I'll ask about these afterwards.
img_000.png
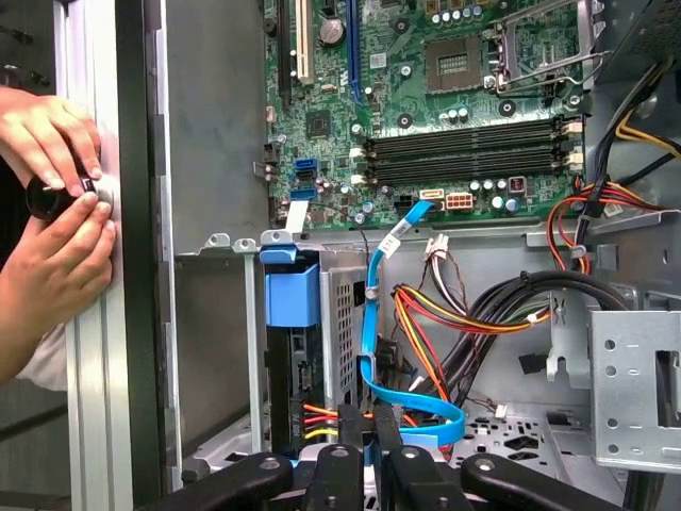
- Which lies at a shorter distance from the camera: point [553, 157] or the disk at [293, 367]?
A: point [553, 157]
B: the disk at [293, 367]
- B
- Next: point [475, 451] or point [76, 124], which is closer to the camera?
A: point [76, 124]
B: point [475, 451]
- B
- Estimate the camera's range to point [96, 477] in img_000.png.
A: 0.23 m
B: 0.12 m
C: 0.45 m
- C
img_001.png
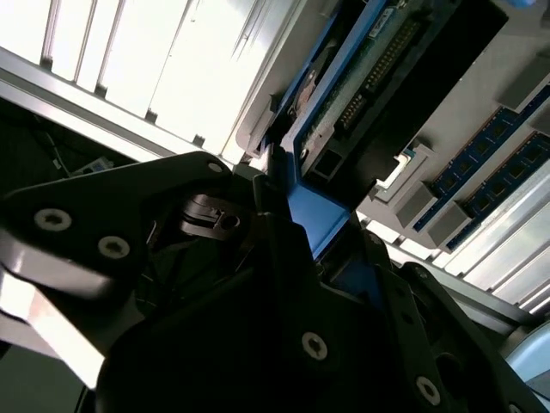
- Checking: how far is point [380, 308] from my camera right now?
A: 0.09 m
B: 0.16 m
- A
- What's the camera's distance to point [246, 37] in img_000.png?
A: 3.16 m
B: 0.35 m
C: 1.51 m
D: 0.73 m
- B
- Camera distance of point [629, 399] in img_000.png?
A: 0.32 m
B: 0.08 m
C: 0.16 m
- C
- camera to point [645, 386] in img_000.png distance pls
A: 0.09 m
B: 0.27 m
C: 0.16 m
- C
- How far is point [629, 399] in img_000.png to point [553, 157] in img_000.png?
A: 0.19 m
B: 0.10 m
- A
